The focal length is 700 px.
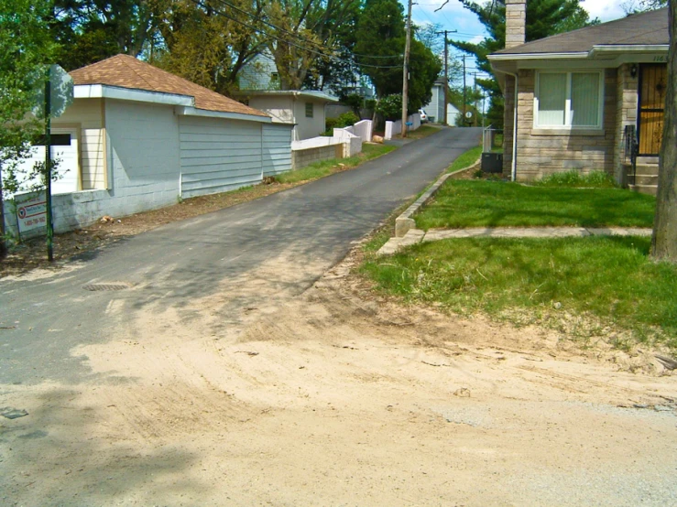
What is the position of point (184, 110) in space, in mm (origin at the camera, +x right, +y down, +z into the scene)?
(-3932, -3662, 18000)

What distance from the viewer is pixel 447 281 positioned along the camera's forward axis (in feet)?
28.3

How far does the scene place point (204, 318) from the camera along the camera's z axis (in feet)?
26.1

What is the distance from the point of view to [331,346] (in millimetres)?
7020

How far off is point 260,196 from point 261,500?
16.2 metres

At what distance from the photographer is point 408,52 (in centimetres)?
4444

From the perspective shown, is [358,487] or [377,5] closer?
[358,487]

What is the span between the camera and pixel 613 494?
160 inches

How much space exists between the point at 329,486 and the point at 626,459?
1.94 meters

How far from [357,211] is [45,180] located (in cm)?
720

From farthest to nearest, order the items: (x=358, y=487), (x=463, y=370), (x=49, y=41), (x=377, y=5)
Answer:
(x=377, y=5) > (x=49, y=41) > (x=463, y=370) > (x=358, y=487)

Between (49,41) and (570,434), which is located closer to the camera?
(570,434)

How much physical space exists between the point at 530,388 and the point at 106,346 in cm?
407

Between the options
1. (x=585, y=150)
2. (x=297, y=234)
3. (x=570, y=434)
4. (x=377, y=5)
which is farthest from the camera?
(x=377, y=5)

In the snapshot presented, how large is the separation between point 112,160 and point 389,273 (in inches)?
342

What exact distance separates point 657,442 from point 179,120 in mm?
15595

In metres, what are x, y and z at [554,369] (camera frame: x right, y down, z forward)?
(1.94, 1.04, 6.34)

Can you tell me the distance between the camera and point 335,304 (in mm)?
8547

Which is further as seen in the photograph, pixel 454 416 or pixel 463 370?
pixel 463 370

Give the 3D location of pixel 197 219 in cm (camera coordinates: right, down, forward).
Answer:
(-314, -76, 1568)

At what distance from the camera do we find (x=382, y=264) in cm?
972

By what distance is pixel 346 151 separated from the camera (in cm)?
3206

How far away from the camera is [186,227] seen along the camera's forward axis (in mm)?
14531
